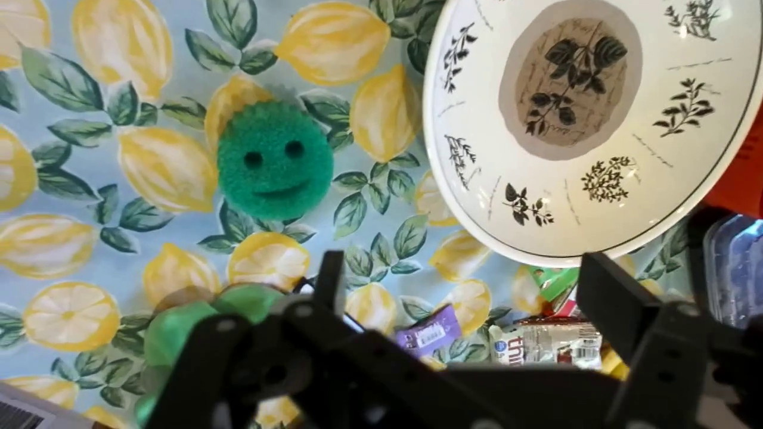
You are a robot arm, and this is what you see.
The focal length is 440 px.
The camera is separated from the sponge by 36 centimeters.
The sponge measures 10 centimeters across.
